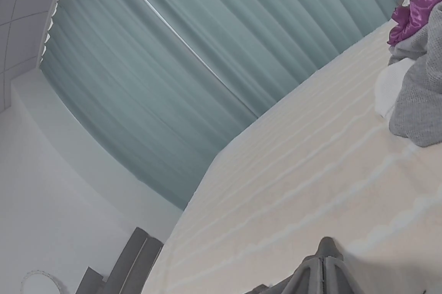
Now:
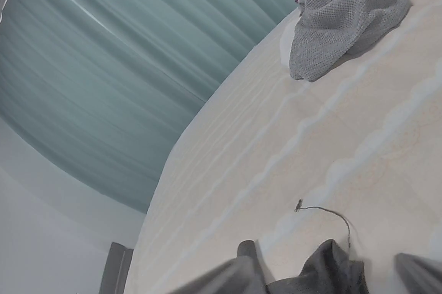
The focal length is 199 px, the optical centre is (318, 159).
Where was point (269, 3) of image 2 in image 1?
[334, 29]
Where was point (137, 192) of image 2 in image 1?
[172, 186]
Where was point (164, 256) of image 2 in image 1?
[210, 283]
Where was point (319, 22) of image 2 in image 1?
[440, 86]
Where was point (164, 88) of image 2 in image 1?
[219, 95]
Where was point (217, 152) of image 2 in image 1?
[289, 189]
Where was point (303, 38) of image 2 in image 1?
[415, 96]
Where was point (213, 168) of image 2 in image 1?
[285, 207]
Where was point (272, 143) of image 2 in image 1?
[376, 209]
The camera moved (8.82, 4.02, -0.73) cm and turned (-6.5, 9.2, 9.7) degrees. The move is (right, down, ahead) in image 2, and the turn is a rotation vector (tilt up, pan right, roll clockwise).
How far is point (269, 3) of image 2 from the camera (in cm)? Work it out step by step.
Match in image 1: (334, 29)
Lens distortion: too large to triangulate
Depth by eye ≈ 108.9 cm
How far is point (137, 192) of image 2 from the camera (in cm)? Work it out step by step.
Match in image 1: (172, 186)
Lens distortion: too large to triangulate
Depth by eye ≈ 171.7 cm
